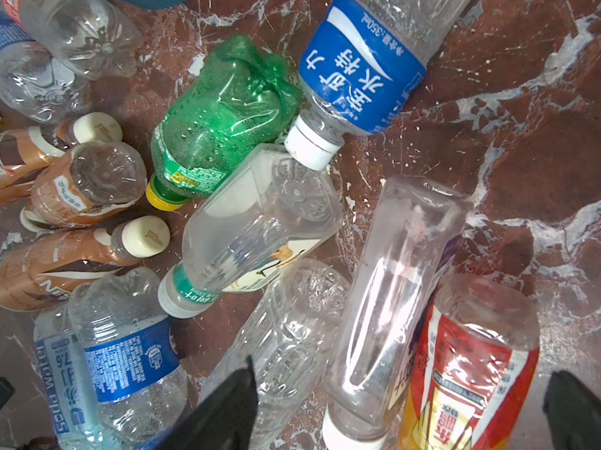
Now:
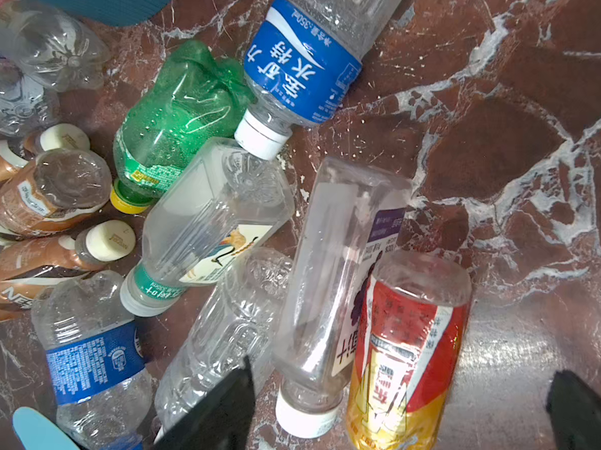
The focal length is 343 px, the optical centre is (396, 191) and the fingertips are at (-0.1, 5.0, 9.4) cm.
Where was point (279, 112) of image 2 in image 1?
[333, 120]
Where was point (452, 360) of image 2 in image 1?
[519, 403]
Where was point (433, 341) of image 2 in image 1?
[505, 387]
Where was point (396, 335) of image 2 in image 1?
[464, 376]
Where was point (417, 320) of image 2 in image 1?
[488, 362]
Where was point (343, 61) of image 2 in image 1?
[412, 71]
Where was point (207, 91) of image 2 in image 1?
[254, 93]
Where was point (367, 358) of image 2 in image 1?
[428, 395]
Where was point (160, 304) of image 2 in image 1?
[198, 307]
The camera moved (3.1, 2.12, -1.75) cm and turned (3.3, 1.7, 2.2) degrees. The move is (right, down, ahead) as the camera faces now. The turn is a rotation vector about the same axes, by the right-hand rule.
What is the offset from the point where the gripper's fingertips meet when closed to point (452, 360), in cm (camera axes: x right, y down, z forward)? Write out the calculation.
Match in image 1: (519, 403)
Lens distortion: small
Without the rotation = (519, 403) rotated by (-3.3, -1.7, -2.2) degrees = (521, 424)
Disparity in x = 521 - 452 = 69 px
Pixels from centre = 521 - 396 = 125 px
Depth = (focal length × move right - pixels from centre × move ahead) / disparity = (343 × 3.1 - 125 × (-1.75)) / 69 = (1063.3 - (-218.75)) / 69 = 1282.05 / 69 = 18.6 cm
Right of the camera ≈ 3.1 cm
Down from the camera ≈ 8.6 cm
Offset = (right, down, depth) - fingertips = (3.1, 8.6, 18.6) - (-0.1, 5.0, 9.4) = (3.2, 3.6, 9.2) cm
Would the fingertips close on that exact spot? no
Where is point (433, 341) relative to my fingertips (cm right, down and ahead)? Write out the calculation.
Match in image 1: (505, 387)
Lens distortion: small
Without the rotation = (505, 387) rotated by (-3.3, -1.7, -2.2) degrees = (505, 408)
Disparity in x = 505 - 433 = 72 px
Pixels from centre = 505 - 396 = 109 px
Depth = (focal length × move right - pixels from centre × move ahead) / disparity = (343 × 3.1 - 109 × (-1.75)) / 72 = (1063.3 - (-190.75)) / 72 = 1254.05 / 72 = 17.4 cm
Right of the camera ≈ 1.9 cm
Down from the camera ≈ 7.1 cm
Offset = (right, down, depth) - fingertips = (1.9, 7.1, 17.4) - (-0.1, 5.0, 9.4) = (2.0, 2.1, 8.0) cm
Would the fingertips close on that exact spot? no
